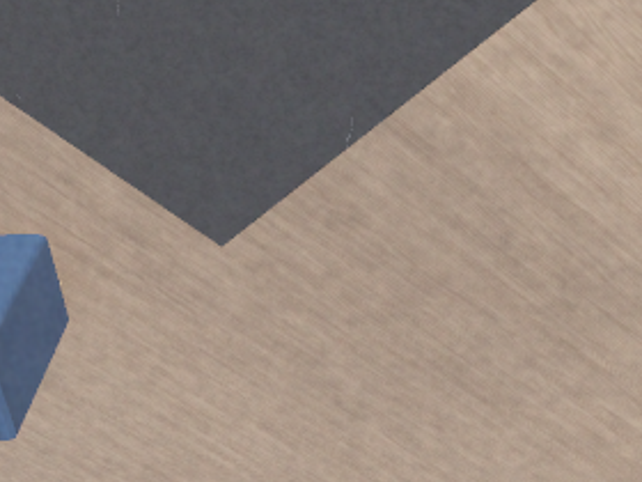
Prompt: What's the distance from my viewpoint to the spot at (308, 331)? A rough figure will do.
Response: roughly 8 feet

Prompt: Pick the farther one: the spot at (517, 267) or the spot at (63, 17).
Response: the spot at (517, 267)

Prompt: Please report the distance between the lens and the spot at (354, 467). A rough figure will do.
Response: roughly 9 feet

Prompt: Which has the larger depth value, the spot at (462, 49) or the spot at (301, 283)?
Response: the spot at (301, 283)

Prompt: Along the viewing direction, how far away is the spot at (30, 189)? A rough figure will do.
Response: roughly 7 feet

